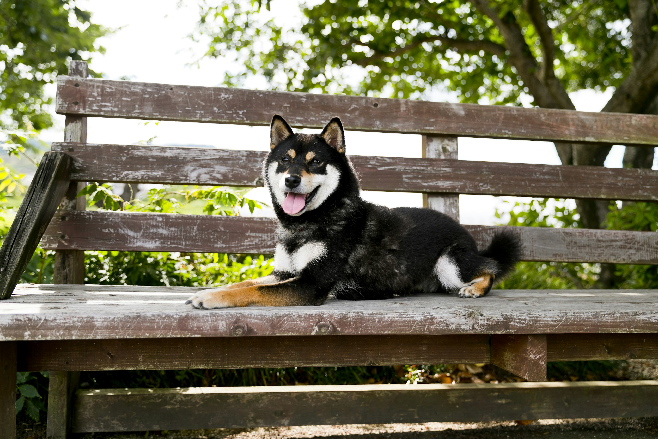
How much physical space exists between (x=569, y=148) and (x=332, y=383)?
4.32 meters

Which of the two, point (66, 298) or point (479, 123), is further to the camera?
point (479, 123)

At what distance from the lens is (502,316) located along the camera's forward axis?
1.83 meters

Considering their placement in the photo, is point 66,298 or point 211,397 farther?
point 211,397

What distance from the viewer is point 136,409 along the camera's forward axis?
98.4 inches

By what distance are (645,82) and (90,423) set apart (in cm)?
579

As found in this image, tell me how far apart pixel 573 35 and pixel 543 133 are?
4.99 metres

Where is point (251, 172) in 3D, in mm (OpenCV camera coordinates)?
(-559, -339, 3230)

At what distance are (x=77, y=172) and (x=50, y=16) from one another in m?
6.96

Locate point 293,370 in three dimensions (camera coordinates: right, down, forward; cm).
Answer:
(-27, 116, 346)

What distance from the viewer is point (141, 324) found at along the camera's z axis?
1625mm

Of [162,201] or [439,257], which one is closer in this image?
[439,257]

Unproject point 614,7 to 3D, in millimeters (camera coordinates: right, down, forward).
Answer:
(4099, -3047, 6473)

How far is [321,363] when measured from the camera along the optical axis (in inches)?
79.8

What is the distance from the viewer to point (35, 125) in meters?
9.57

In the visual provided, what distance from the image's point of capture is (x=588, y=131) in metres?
3.54

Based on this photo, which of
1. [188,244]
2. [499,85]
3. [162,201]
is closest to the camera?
[188,244]

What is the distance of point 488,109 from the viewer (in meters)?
3.49

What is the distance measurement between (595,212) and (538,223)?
1220 mm

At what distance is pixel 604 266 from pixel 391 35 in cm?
430

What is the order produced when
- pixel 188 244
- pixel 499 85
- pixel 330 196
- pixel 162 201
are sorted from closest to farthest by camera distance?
pixel 330 196 → pixel 188 244 → pixel 162 201 → pixel 499 85

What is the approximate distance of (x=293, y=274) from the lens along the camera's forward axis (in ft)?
7.85

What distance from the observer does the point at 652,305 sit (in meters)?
2.13
